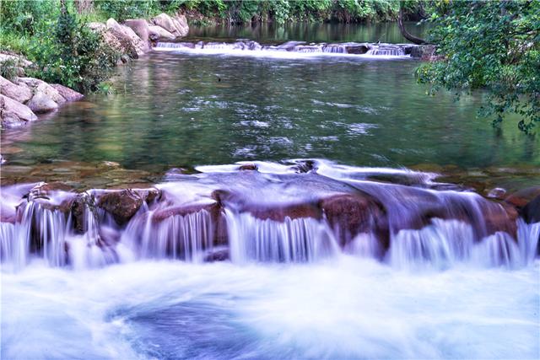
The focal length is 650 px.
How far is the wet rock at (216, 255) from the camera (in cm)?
759.8
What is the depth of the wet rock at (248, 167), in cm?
902.3
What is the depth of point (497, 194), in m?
8.20
